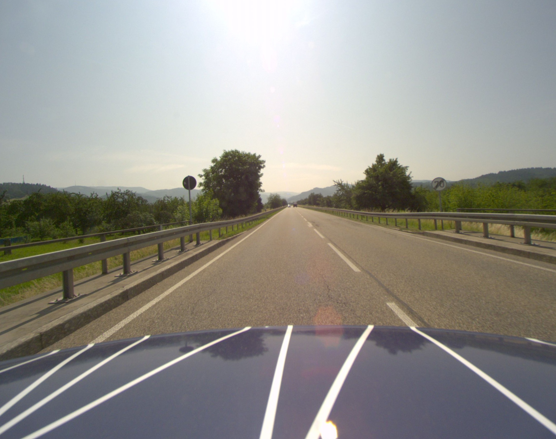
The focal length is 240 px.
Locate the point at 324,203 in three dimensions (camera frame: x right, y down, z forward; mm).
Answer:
(15391, -5220, 76181)

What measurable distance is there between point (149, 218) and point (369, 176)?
38671 mm

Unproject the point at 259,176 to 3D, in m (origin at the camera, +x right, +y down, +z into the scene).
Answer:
(-2.58, -6.23, 33.93)

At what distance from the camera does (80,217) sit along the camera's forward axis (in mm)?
50071

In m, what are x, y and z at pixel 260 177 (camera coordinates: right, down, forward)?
(-2.39, -6.02, 33.96)

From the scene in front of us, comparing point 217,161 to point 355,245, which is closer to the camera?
point 355,245

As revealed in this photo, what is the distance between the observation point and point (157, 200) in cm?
5195

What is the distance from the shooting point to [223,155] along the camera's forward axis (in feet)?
107

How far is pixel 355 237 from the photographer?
39.7 feet

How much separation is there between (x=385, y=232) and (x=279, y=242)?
6674 millimetres

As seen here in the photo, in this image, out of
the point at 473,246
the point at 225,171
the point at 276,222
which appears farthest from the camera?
the point at 225,171

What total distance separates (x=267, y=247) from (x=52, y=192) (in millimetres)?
59475

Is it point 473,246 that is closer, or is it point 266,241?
point 473,246

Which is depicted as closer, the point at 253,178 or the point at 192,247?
the point at 192,247

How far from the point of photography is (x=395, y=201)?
25.9 meters

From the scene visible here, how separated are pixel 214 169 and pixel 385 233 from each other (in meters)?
23.5

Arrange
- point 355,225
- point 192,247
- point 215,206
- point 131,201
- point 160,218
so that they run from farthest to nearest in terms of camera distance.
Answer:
point 131,201, point 160,218, point 215,206, point 355,225, point 192,247

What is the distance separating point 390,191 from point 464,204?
20.5 metres

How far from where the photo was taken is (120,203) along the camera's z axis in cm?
5133

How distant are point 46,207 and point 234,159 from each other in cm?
4251

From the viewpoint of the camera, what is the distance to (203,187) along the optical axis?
3245cm

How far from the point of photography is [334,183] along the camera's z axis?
1590 inches

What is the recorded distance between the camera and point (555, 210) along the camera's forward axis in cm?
2626
